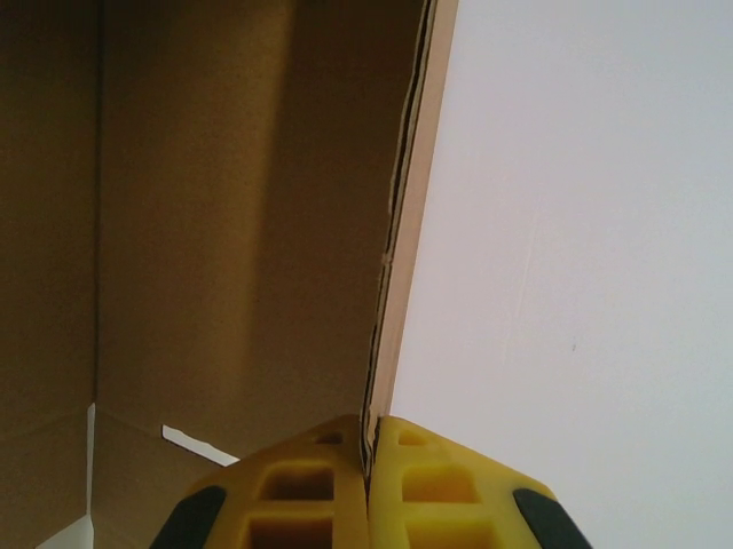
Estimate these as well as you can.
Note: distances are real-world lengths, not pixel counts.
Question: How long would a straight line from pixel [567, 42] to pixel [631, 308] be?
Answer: It comes to 25 centimeters.

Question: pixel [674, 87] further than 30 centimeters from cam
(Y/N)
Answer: Y

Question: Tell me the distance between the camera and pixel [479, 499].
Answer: Estimated at 6 centimeters.

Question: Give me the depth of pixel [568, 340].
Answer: 40 centimeters from the camera.

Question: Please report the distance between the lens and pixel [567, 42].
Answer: About 40 centimeters from the camera.

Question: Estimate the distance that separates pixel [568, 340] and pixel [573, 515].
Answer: 16 centimeters or so.

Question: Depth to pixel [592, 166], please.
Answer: Pixel [592, 166] sits about 39 centimeters away.

